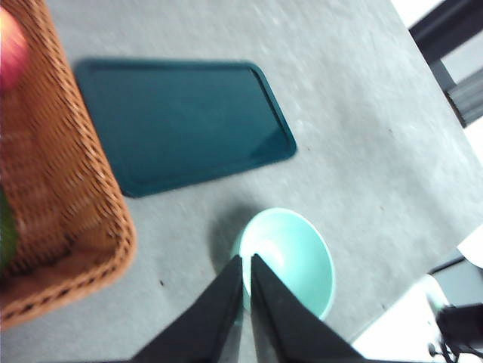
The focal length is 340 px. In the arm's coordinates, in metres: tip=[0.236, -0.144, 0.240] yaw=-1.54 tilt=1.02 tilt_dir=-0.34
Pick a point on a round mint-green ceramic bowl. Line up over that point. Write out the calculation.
Round mint-green ceramic bowl: at (290, 261)
Going straight down, the gripper lands at: (116, 341)
Gap right in the picture: about 0.177 m
Gap up in the picture: about 0.094 m
Picture right, in the arm's axes = (cos(yaw), sin(yaw)) = (cos(-1.54), sin(-1.54)) = (0.031, -1.000)
Picture up, in the arm's axes = (-sin(yaw), cos(yaw)) = (1.000, 0.031)
Move = gap right * picture right + gap up * picture up = 0.177 * (0.031, -1.000) + 0.094 * (1.000, 0.031) = (0.099, -0.174) m
Goal = tip + move = (0.236, -0.144) + (0.099, -0.174) = (0.335, -0.318) m
Distance to move = sqrt(0.099^2 + (-0.174)^2) = 0.200 m
Lined up already (within 0.02 m)? 0.200 >= 0.02, so no
